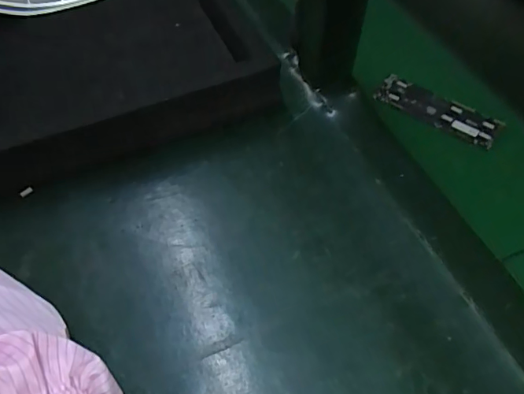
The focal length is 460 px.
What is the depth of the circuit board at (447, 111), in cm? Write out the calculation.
Edge pixels: (379, 85), (496, 136)
Physical span ≈ 12.6 cm
Apparent span = sqrt((496 - 379)^2 + (136 - 85)^2) = 128 px
Distance = focal length * physical span / apparent span = 460 * 12.6 / 128 = 45.3 cm
